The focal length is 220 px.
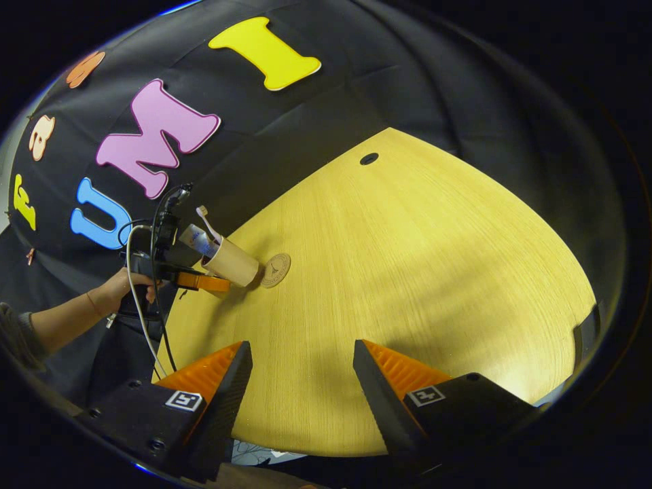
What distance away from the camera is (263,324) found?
14.10 inches

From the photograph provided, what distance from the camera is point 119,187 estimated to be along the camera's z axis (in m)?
0.447

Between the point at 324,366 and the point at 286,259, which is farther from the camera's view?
the point at 286,259

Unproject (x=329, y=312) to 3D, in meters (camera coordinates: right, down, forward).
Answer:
(0.008, 0.109, 0.298)

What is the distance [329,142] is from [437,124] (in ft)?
1.120

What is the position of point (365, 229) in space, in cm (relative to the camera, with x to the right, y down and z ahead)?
(6.8, -2.9, 36.7)

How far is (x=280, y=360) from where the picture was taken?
281mm

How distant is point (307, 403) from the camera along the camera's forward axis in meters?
0.207

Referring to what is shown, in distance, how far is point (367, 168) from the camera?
48.9 cm

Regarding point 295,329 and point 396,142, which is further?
point 396,142

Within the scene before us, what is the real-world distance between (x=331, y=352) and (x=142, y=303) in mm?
330

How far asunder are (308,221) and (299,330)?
282 mm

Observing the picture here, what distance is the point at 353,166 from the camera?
0.537 m

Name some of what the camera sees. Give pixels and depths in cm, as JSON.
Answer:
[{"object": "round cork coaster", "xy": [276, 269], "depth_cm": 44.4}, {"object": "yellow wooden desktop", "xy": [420, 272], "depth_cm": 25.2}]

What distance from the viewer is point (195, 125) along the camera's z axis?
0.429m

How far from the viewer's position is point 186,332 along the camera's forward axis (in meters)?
0.531

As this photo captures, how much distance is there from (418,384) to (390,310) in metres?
0.162

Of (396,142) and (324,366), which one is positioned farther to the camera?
(396,142)
